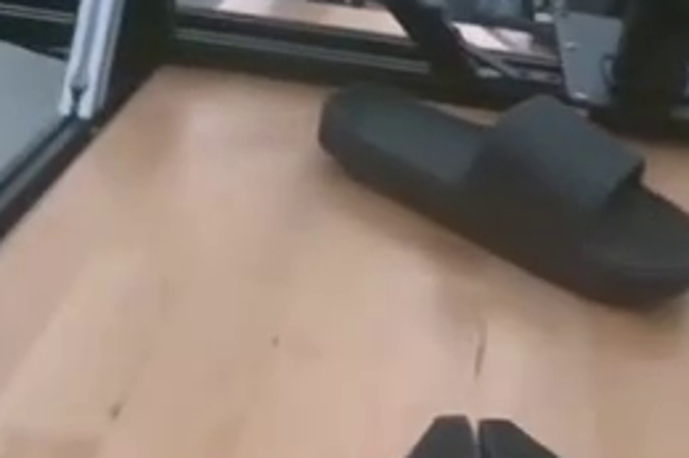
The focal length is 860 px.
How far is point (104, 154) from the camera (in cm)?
50.4
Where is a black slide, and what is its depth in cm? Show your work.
Position in the image: (528, 181)
Edge pixels: (483, 247), (559, 104)
Apparent size = sqrt((559 - 483)^2 + (247 - 104)^2) = 162 px
Actual size ≈ 8.7 cm
Depth = focal length * actual size / apparent size = 860 * 8.7 / 162 = 46.2 cm
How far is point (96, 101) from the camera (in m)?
0.540
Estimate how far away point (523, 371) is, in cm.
38.0
